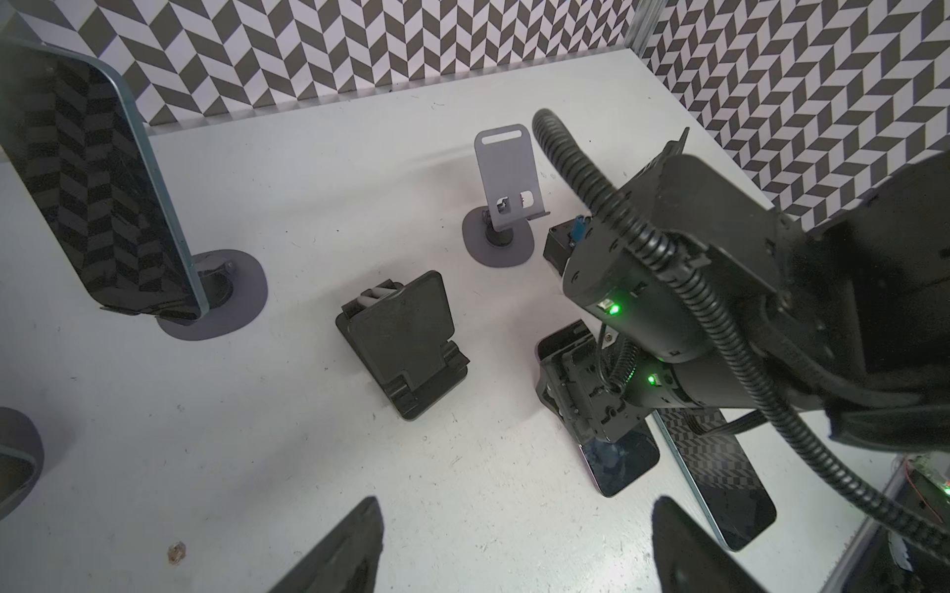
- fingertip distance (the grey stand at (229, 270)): 0.341 m.
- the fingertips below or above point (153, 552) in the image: Above.
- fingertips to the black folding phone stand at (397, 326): 0.166 m.
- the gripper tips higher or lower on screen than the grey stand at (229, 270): Lower.
